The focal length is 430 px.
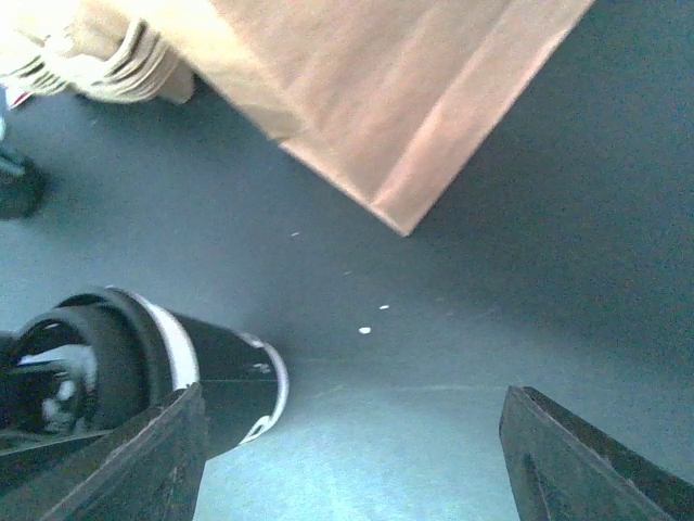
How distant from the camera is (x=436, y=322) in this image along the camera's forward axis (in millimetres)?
232

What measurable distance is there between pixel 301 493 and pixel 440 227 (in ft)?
0.558

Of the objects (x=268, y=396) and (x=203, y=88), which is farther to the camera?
(x=203, y=88)

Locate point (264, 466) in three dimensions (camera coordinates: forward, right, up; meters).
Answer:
(0.251, -0.047, -0.121)

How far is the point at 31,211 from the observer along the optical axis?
15.74 inches

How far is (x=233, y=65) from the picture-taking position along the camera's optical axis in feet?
0.608

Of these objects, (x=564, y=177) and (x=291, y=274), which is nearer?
(x=564, y=177)

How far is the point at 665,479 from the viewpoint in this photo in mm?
58

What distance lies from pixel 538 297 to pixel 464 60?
0.120 metres

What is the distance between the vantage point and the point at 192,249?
0.312 metres

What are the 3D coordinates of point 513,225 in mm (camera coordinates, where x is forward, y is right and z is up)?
(227, 92, 20)

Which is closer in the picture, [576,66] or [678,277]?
[678,277]

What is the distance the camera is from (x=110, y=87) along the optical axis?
29.6 centimetres

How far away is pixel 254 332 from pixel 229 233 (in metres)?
0.075

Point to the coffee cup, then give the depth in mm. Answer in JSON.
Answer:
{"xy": [222, 373], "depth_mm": 190}

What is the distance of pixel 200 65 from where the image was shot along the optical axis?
0.206 meters

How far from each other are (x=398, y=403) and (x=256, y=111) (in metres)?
0.183

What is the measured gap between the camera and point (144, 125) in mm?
366
